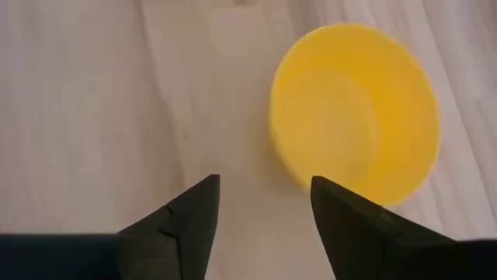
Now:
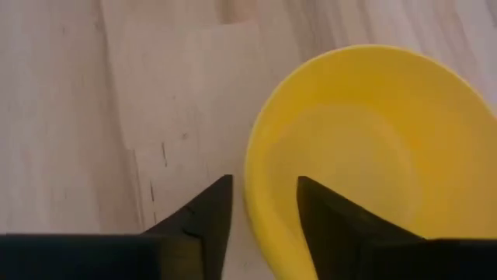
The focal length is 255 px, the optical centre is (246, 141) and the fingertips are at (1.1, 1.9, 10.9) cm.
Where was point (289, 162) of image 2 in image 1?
[292, 119]
